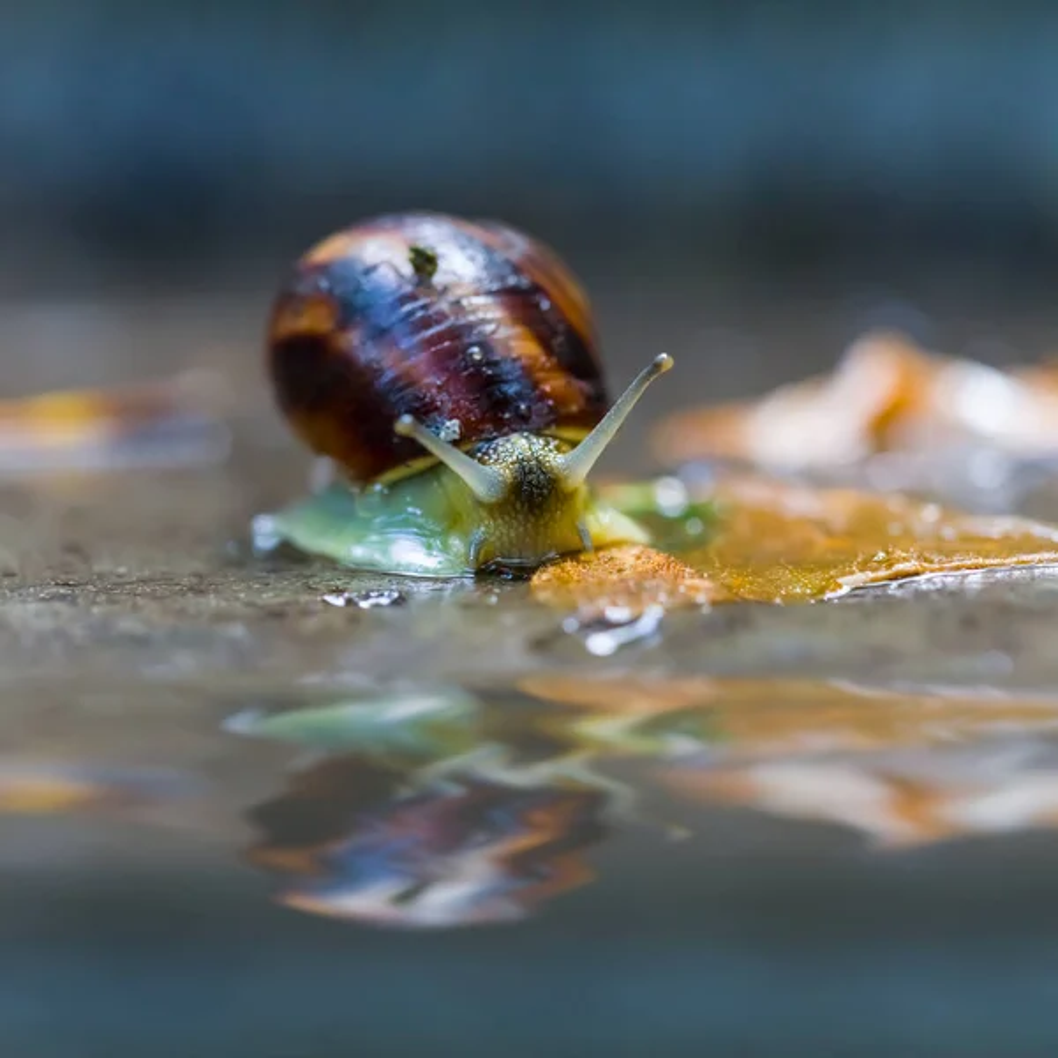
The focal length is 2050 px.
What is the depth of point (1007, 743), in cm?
13.1
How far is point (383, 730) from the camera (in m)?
0.13
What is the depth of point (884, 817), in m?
0.13
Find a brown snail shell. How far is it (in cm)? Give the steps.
Pixel: (431, 341)
Edges: (268, 348), (593, 334)
Size in pixels = √((593 − 268)² + (348 − 334)²) = 325 px
Actual size ≈ 3.1 cm
Depth = focal length × actual size / size in pixels = 2050 × 3.1 / 325 = 19.6 cm
